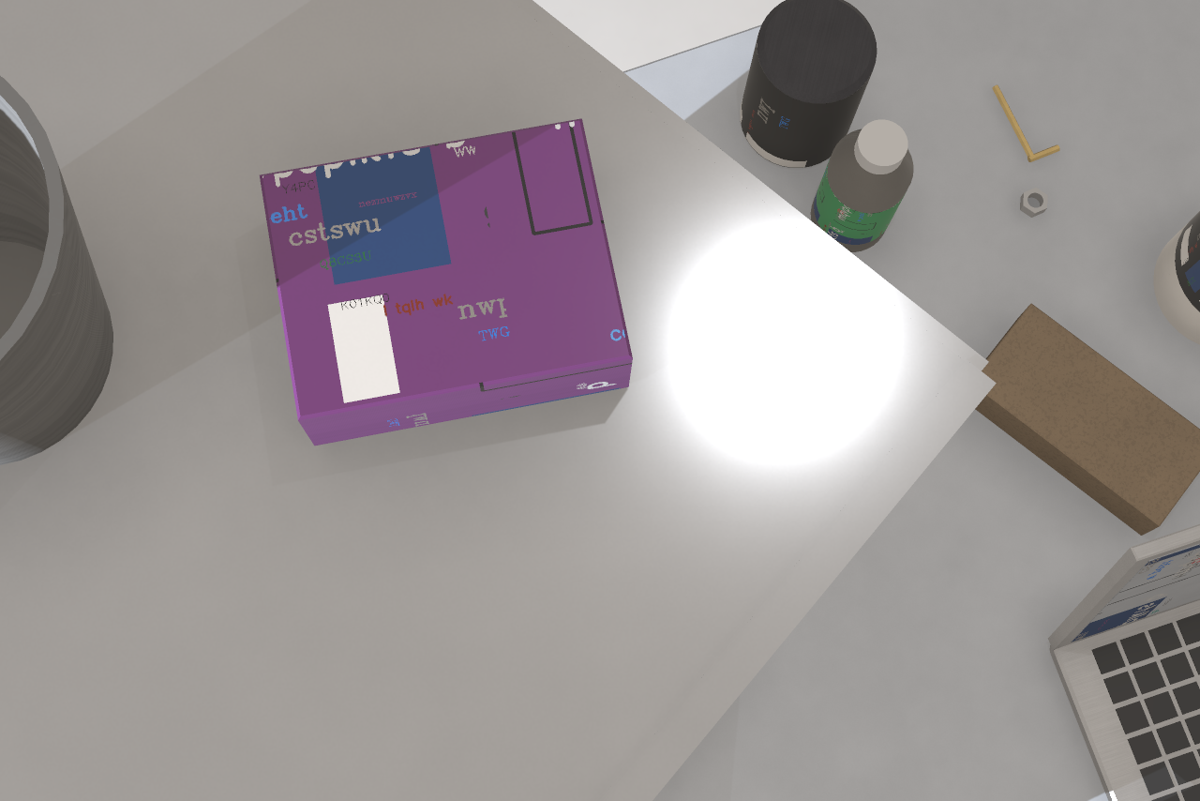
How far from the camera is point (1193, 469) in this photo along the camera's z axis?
1024mm

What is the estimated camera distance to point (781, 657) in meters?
1.02

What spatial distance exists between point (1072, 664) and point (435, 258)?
0.72m

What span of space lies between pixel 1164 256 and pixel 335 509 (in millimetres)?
803

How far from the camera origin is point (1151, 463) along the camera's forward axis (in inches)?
40.34

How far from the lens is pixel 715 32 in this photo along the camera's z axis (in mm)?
2039

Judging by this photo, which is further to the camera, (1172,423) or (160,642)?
(1172,423)

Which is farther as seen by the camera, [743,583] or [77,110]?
[77,110]

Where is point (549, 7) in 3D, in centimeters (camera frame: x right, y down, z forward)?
(-6.2, -48.6, 204.3)

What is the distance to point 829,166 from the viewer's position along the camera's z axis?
102.2cm

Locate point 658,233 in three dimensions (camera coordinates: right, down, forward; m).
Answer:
(0.015, -0.044, 0.435)

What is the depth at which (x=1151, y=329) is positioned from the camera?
3.555 ft

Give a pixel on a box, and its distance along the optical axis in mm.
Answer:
[445, 282], 401 mm

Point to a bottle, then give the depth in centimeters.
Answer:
[863,185], 100.2 centimeters

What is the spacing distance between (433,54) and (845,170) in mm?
594

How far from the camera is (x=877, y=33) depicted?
1.13 metres

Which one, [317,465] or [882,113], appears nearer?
[317,465]

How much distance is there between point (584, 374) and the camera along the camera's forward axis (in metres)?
0.40

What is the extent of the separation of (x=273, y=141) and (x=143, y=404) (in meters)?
0.08
